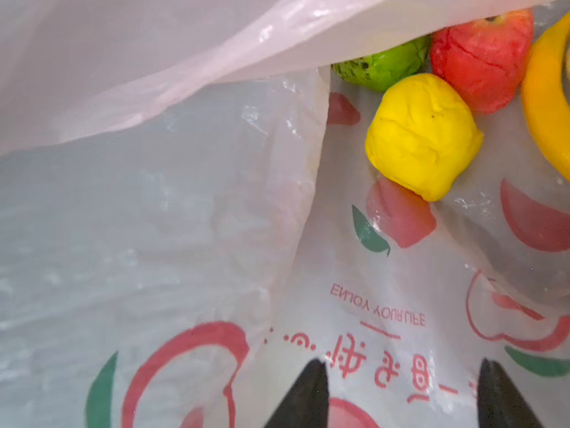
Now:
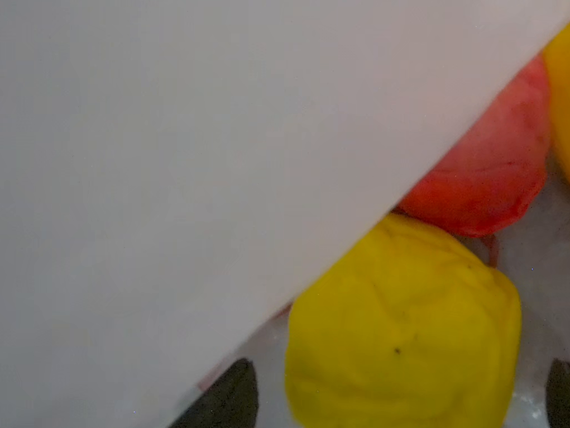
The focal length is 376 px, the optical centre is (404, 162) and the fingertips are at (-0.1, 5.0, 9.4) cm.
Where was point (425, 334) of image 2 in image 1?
[445, 116]
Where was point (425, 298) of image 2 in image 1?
[446, 108]
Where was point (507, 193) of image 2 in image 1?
[494, 85]
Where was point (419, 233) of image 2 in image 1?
[449, 87]
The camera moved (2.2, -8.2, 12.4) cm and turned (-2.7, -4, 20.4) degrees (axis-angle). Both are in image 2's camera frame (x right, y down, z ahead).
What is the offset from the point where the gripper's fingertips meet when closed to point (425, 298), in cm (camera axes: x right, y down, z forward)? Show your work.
Same point in image 1: (446, 108)
Lens distortion: small
With the camera's turn undone = (446, 108) rotated by (2.7, 4, -20.4) degrees = (448, 73)
Shift in y = 73 - 298 = -225 px
Pixels from centre = 73 - 162 = -89 px
Depth = (focal length * move down - pixels from centre * move ahead) / shift = (376 * (-8.2) - (-89) * 12.4) / (-225) = (-3083.2 - (-1103.6)) / (-225) = -1979.6 / (-225) = 8.8 cm
Right of the camera ~ 0.5 cm
Down from the camera ~ 3.0 cm
From the fingertips = (right, down, depth) - fingertips = (0.5, 3.0, 8.8) - (-0.1, 5.0, 9.4) = (0.6, -2.0, -0.6) cm
Between the fingers? no
